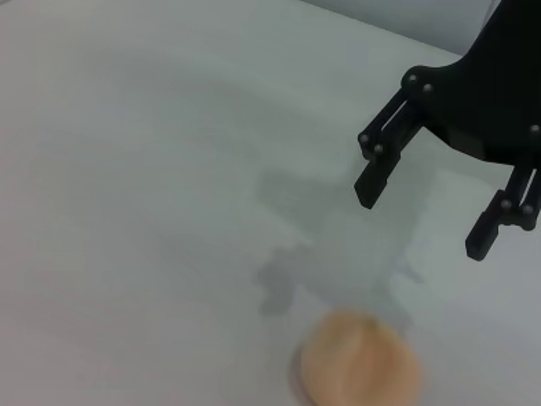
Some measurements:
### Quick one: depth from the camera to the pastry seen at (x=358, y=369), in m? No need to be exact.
approx. 0.46 metres

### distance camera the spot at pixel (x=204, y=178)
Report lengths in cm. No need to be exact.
approx. 59 centimetres

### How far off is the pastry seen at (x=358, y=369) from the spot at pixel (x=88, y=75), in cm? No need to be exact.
approx. 35 centimetres

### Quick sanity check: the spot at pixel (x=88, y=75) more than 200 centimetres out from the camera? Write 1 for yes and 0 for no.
0

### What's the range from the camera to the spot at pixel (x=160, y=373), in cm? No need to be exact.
approx. 43 centimetres

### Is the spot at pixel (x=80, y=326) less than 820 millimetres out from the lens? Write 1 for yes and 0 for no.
1

